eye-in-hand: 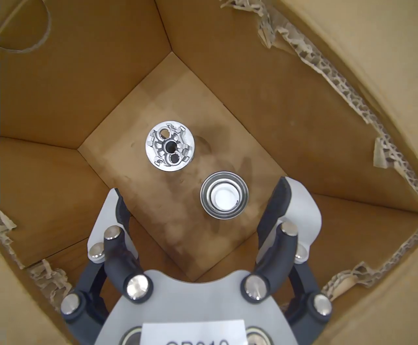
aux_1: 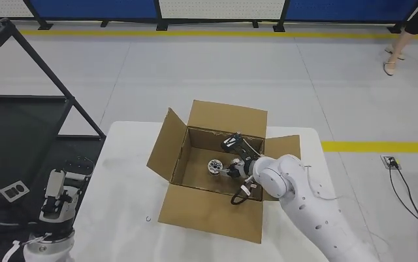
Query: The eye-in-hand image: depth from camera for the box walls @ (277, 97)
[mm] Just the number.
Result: 129
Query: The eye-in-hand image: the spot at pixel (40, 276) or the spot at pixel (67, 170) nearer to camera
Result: spot at pixel (40, 276)
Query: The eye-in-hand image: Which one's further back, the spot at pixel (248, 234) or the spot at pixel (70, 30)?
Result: spot at pixel (248, 234)
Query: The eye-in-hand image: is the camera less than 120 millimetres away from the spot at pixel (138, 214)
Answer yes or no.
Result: no
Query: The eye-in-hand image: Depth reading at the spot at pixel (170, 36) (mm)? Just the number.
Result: 200
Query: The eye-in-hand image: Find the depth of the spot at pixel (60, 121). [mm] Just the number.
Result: 198
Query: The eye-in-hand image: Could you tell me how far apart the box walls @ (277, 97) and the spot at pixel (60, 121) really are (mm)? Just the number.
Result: 256
